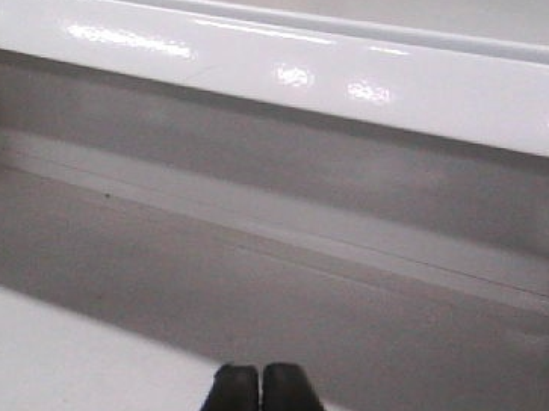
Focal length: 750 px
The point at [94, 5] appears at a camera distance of 12.2 in.
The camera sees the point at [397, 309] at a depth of 25.6 in.
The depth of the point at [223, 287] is 26.5 in.
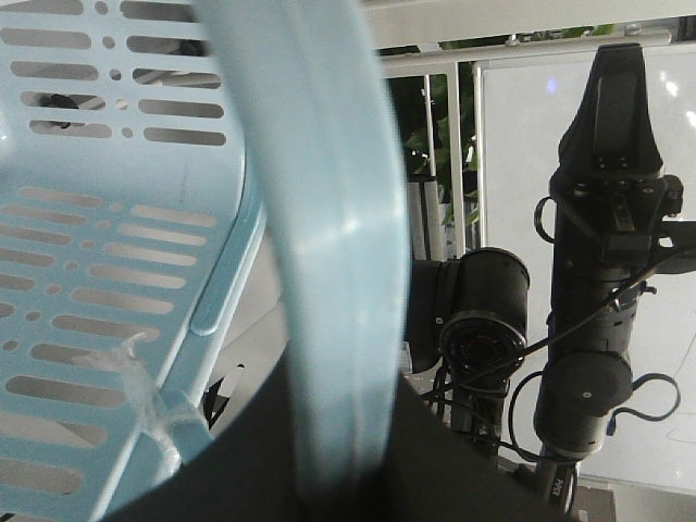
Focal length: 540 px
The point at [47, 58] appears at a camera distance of 12.1 in.
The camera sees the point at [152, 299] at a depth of 11.7 in.
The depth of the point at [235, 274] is 12.3 in.
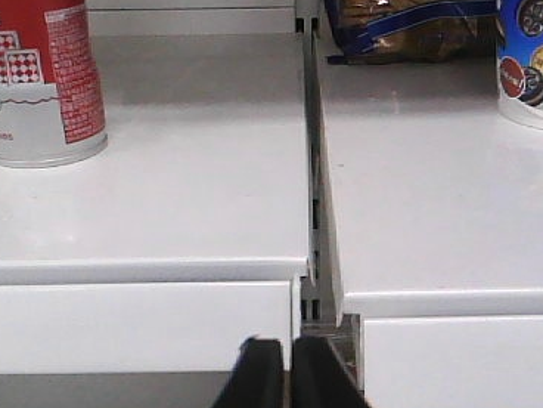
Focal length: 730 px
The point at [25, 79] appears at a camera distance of 11.6 in.
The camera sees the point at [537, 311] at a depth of 8.1 in.
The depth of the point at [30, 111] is 11.8 in.
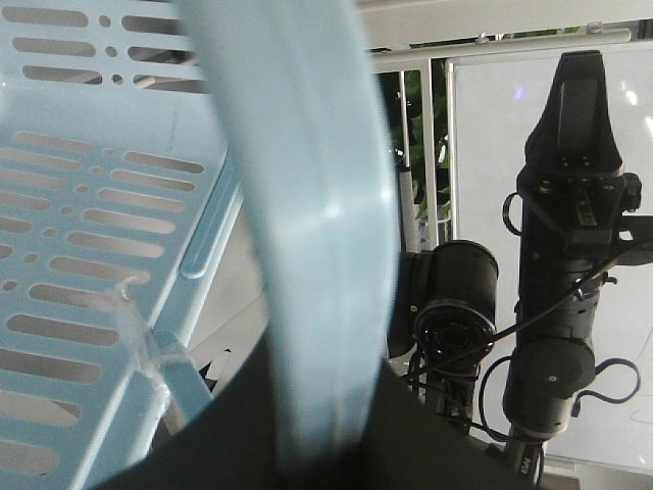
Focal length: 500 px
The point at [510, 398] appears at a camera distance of 16.0 in.
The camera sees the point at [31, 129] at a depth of 12.8 in.
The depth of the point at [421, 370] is 16.8 in.
